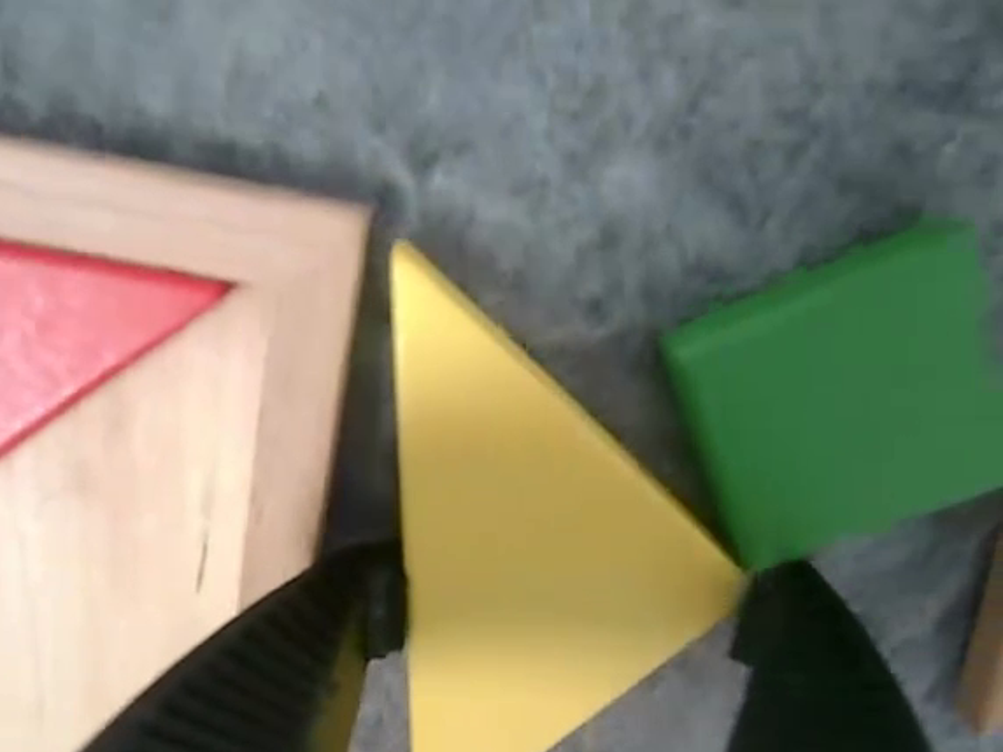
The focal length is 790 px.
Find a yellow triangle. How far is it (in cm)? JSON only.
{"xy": [530, 581], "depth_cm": 11.1}
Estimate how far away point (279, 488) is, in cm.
10.2
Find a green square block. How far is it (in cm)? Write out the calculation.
Location: (846, 404)
Endpoints: (808, 270), (896, 521)
Apparent span = sqrt((896 - 808)^2 + (521 - 270)^2) = 266 px
Real span: about 3.6 cm
Depth = focal length * real span / apparent span = 790 * 3.6 / 266 = 10.7 cm
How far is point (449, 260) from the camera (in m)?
0.10
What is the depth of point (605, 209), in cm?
9.8
